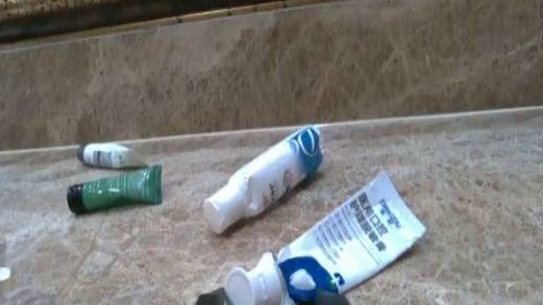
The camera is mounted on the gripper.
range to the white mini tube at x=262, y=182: 318 mm
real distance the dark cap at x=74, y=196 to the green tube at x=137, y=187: 66 mm
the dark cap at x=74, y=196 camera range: 364 mm
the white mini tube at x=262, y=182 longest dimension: 135 mm
